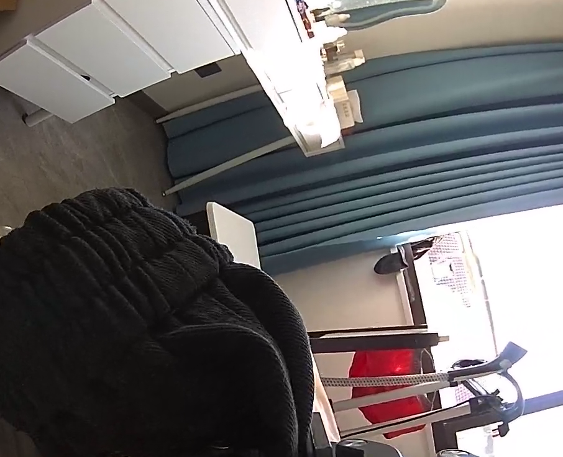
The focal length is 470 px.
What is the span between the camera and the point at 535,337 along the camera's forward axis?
6.218 feet

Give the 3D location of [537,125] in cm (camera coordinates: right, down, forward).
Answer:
(113.1, -50.6, 183.1)

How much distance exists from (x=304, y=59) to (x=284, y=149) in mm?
800

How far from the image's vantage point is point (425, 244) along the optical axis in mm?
2028

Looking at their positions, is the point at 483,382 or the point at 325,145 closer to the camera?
the point at 483,382

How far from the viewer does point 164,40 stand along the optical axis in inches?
38.92

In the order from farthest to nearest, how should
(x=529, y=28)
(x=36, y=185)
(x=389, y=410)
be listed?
(x=529, y=28) > (x=389, y=410) > (x=36, y=185)

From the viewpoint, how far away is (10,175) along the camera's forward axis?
109.0 centimetres

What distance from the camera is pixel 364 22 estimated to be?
5.262ft

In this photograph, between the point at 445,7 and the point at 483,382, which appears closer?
the point at 483,382

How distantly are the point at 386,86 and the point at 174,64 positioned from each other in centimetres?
116.2

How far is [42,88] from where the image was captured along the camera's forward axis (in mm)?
1012

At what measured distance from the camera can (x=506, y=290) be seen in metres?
1.98

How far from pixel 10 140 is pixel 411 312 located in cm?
163.9

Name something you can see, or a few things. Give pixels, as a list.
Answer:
- black ribbed garment (109, 312)

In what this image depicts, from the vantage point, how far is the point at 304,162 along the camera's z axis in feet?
6.51

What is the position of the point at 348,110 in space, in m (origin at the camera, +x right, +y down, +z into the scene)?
(0.259, -0.472, 1.797)

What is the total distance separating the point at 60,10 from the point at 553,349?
7.371 feet
